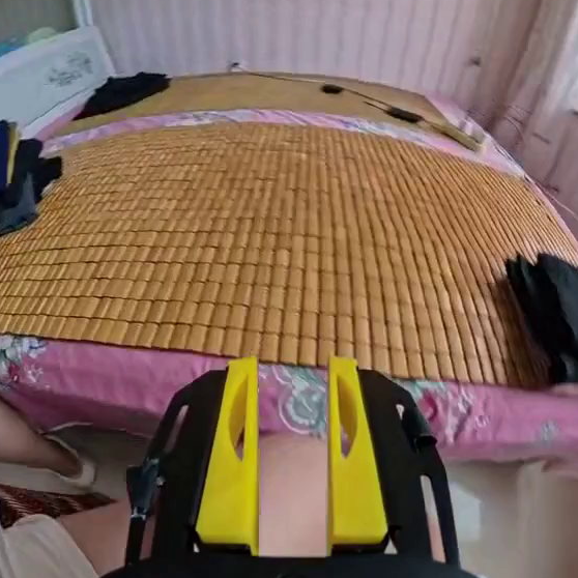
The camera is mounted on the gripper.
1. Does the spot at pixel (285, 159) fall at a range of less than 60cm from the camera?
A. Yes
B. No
B. No
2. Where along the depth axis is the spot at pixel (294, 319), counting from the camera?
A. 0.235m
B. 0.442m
B. 0.442m
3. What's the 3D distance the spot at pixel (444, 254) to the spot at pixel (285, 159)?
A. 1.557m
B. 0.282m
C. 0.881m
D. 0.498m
D. 0.498m
